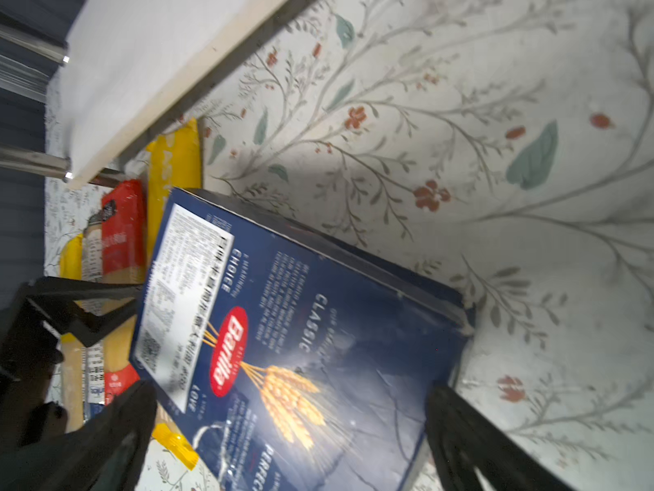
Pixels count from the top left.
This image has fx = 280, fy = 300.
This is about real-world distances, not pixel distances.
A straight line from the spot at pixel (48, 166) to the spot at pixel (251, 92) would be 26.5 cm long.
The distance from the camera to the spot at pixel (48, 166) is 28.2 cm.
The spot at pixel (562, 253) lies at a distance from the spot at pixel (323, 152) of about 15.0 cm.
